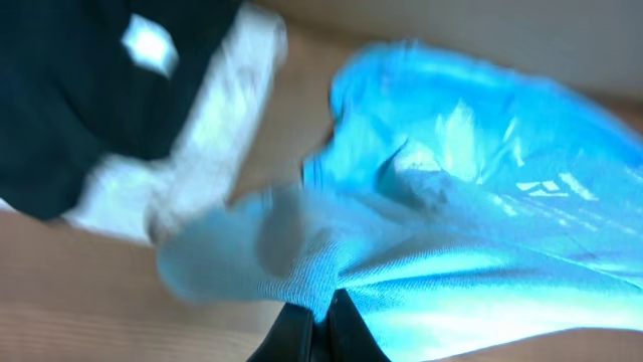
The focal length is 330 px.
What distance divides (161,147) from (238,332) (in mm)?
226

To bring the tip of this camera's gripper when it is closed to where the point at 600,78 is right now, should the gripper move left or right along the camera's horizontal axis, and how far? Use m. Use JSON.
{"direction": "right", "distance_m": 0.329}

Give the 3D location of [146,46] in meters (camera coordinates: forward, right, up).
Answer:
(0.299, -0.163, 0.125)

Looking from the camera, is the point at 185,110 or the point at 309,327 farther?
the point at 185,110

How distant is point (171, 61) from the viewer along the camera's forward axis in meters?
0.308

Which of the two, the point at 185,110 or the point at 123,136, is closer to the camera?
the point at 123,136

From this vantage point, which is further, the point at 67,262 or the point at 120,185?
the point at 67,262

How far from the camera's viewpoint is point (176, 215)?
0.970ft

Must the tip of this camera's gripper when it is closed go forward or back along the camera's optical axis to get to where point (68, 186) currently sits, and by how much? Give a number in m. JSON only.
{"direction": "forward", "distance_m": 0.168}

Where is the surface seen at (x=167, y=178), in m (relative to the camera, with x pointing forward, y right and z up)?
(0.298, -0.142, 0.003)

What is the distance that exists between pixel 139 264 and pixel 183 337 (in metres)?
0.096

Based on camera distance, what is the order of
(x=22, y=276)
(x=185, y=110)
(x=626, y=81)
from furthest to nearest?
(x=626, y=81) → (x=22, y=276) → (x=185, y=110)

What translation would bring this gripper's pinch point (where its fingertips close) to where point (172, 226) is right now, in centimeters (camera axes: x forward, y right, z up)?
(20.4, -13.7, -0.8)

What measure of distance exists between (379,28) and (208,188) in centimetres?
25.6

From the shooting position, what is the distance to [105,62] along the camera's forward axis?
0.282 meters

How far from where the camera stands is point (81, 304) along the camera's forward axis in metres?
0.356

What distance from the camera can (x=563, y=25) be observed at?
0.301 meters

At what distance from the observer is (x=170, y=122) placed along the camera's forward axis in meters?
0.300

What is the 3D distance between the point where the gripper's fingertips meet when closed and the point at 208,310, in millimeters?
328

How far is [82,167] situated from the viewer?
0.266m

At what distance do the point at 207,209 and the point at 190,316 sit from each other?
149mm

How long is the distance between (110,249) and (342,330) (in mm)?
395

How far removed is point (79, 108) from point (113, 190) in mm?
73

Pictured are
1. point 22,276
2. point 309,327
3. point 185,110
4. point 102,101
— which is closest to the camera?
point 309,327

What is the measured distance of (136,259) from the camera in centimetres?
37.2

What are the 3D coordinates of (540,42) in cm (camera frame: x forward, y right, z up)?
(33.2, 22.3, 14.3)

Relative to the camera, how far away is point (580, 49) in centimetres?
33.2
